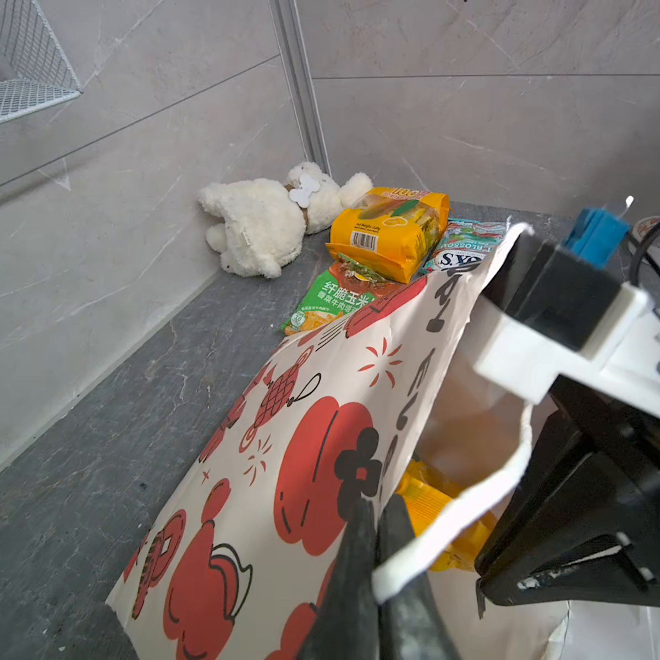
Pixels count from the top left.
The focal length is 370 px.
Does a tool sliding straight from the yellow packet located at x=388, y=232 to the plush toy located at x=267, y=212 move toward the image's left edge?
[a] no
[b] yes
b
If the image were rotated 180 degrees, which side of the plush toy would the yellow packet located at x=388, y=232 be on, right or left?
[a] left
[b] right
a
